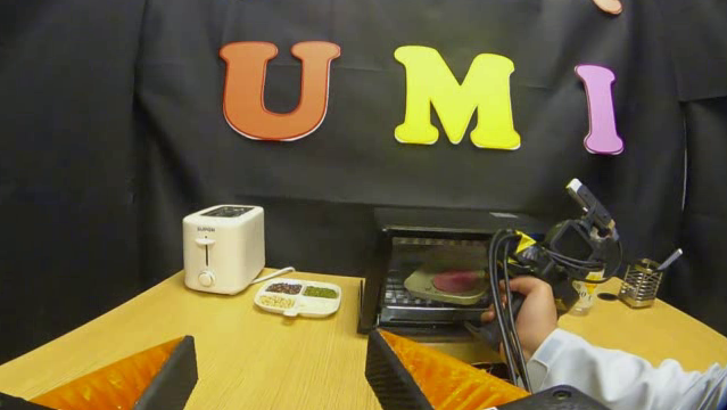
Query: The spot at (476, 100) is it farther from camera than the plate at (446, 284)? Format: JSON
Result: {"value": true}
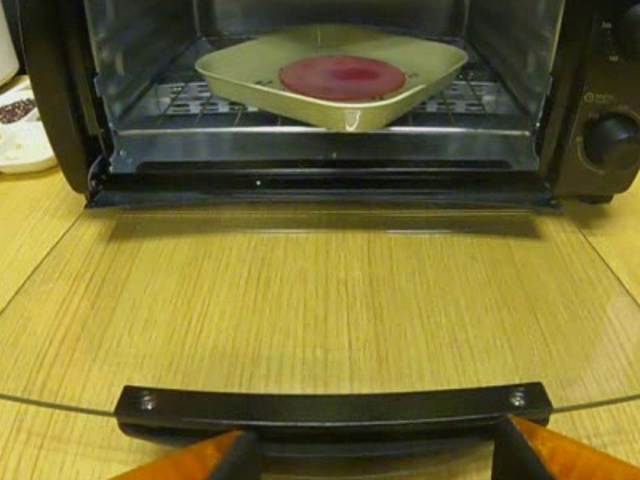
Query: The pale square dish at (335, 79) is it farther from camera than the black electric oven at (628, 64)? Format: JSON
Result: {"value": true}
